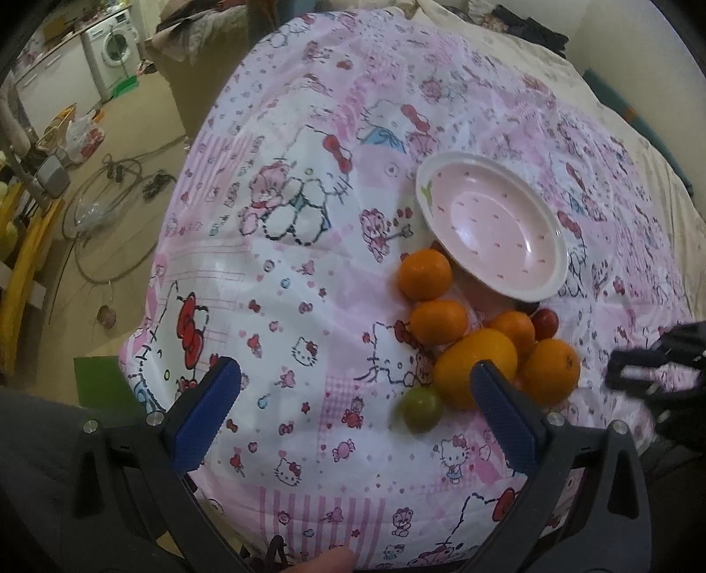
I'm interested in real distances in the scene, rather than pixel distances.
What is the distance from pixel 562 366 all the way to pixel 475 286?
0.110 meters

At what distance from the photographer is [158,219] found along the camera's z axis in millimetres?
750

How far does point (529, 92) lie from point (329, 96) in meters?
0.483

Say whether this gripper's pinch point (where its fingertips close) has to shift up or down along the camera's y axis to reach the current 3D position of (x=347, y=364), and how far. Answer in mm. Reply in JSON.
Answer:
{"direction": "down", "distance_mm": 20}

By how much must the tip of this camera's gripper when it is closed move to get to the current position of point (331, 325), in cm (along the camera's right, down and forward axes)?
(-1.6, -0.6, 5.5)

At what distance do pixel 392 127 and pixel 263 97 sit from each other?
0.182m

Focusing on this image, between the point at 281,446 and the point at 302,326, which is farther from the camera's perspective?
the point at 302,326

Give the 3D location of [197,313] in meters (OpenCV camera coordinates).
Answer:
(-0.118, 0.023, 0.179)

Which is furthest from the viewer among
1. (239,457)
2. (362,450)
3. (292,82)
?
(292,82)

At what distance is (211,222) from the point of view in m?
0.219

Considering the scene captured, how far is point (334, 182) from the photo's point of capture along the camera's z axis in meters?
0.227

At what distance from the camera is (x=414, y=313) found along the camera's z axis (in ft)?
0.647

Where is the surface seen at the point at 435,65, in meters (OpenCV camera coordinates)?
(0.156, -0.421, 0.385)

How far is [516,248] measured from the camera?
0.267 m

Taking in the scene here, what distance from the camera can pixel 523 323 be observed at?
191 mm

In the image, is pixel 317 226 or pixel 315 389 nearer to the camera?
pixel 315 389

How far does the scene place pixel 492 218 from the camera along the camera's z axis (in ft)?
0.918

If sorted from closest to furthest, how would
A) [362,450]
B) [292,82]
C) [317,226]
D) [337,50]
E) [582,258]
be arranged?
[362,450], [317,226], [582,258], [292,82], [337,50]

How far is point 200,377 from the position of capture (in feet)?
0.518

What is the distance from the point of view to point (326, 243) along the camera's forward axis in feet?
0.670

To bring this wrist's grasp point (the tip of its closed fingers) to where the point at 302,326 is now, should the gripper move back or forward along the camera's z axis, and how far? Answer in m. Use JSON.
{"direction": "forward", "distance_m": 0.050}

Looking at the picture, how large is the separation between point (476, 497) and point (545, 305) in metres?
0.200

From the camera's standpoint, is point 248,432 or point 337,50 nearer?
point 248,432

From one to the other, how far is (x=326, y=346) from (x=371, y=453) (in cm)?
8.1

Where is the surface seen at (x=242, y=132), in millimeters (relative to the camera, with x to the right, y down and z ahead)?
(-135, -182, 273)

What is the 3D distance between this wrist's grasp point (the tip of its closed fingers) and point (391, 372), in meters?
0.066

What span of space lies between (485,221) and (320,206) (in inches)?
7.32
